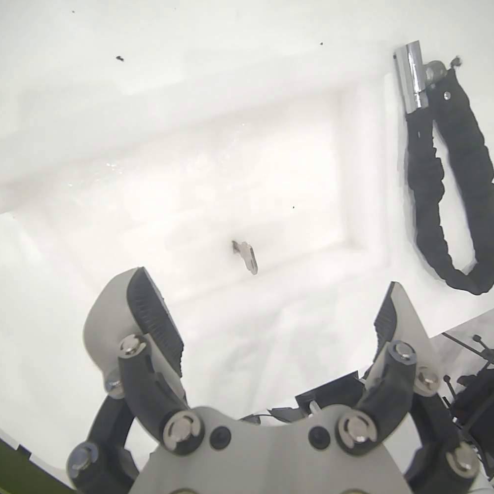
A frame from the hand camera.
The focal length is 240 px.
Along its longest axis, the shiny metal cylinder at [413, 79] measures 4.8 cm.
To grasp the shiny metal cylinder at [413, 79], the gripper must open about 2.1 cm.
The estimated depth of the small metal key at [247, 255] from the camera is 19.4 cm.
